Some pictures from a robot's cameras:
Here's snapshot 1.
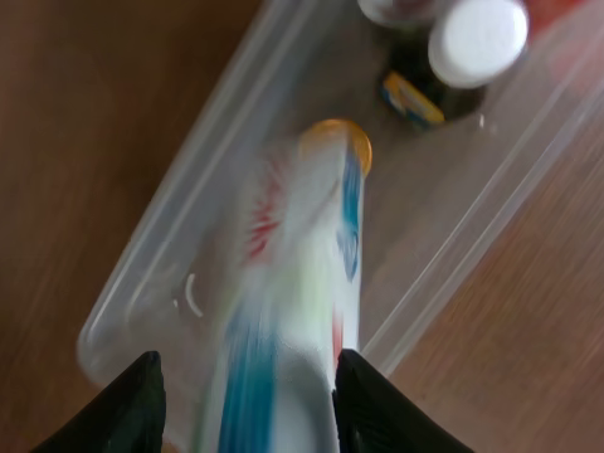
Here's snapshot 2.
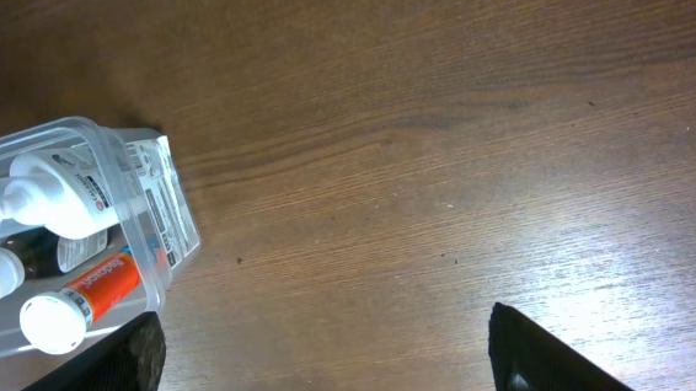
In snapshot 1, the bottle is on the right.
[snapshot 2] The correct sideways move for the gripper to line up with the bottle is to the left.
